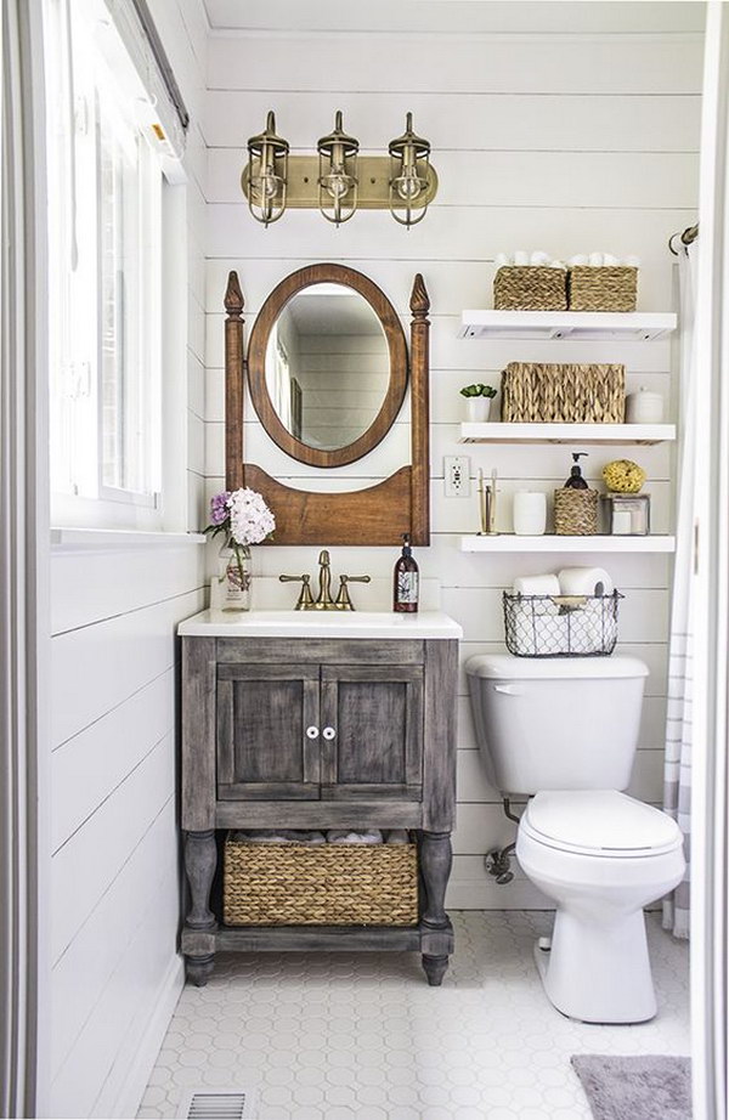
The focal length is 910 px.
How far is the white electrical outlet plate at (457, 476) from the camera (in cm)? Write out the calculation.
Endpoints: (457, 456), (457, 497)
Actual size ~ 12.5 cm
Apparent size = 497 - 456 = 41 px
Depth = focal length * actual size / apparent size = 910 * 12.5 / 41 = 277.4 cm
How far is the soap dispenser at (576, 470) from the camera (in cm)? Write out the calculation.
Endpoints: (579, 451), (576, 490)
Actual size ~ 11.4 cm
Apparent size = sqrt((579 - 576)**2 + (490 - 451)**2) = 39 px
Depth = focal length * actual size / apparent size = 910 * 11.4 / 39 = 266.0 cm
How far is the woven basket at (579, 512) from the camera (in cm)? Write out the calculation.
Endpoints: (576, 489), (576, 536)
Actual size ~ 13.9 cm
Apparent size = 536 - 489 = 47 px
Depth = focal length * actual size / apparent size = 910 * 13.9 / 47 = 269.1 cm
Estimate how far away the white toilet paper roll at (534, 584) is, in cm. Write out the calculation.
Endpoints: (513, 587), (559, 584)
Actual size ~ 13.5 cm
Apparent size = sqrt((559 - 513)**2 + (587 - 584)**2) = 46 px
Depth = focal length * actual size / apparent size = 910 * 13.5 / 46 = 267.1 cm
